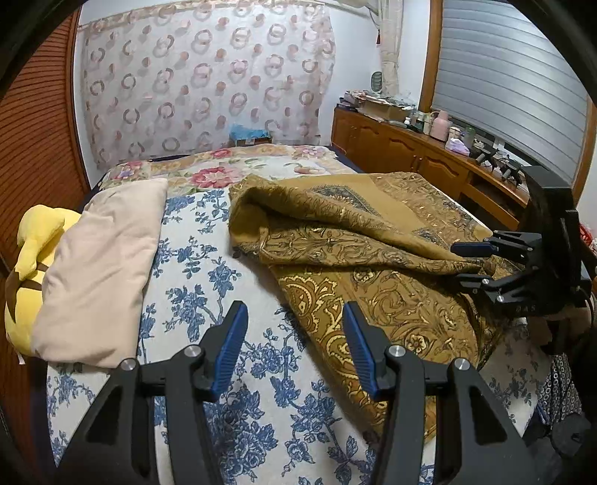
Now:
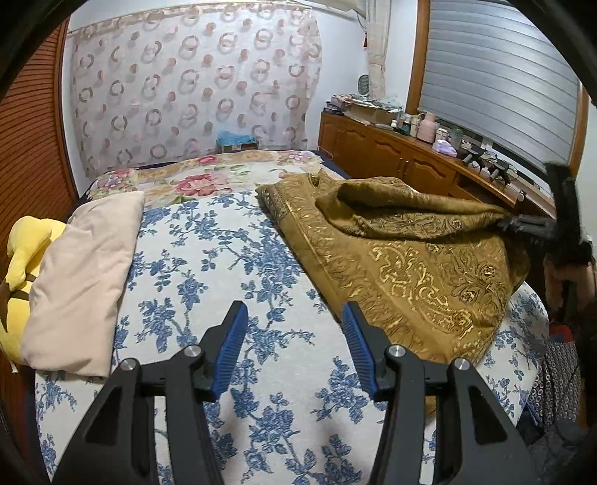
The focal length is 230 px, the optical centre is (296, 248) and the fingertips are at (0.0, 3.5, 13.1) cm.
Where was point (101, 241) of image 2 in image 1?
[123, 228]
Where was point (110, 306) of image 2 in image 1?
[135, 293]
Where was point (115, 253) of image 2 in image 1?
[139, 240]
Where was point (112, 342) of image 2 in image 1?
[137, 331]
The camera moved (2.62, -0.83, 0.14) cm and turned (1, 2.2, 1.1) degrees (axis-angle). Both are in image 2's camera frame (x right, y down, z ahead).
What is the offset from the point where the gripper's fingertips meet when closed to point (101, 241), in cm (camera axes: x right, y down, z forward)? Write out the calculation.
Match in image 1: (123, 228)
Lens distortion: too large to triangulate
Depth by eye: about 19.8 cm
Right of the camera: about -23.0 cm
Down from the camera: about -0.8 cm
Offset = (right, down, depth) - fingertips = (-23.0, -0.8, 19.8) - (0.0, 3.5, 13.1) = (-23.0, -4.3, 6.7) cm
Would closing now pinch that exact spot? no
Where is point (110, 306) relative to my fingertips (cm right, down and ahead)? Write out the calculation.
Match in image 1: (135, 293)
Lens distortion: too large to triangulate
Depth by eye: about 15.8 cm
Right of the camera: about -17.4 cm
Down from the camera: about 5.4 cm
Offset = (right, down, depth) - fingertips = (-17.4, 5.4, 15.8) - (0.0, 3.5, 13.1) = (-17.4, 1.9, 2.7) cm
Would closing now pinch that exact spot? no
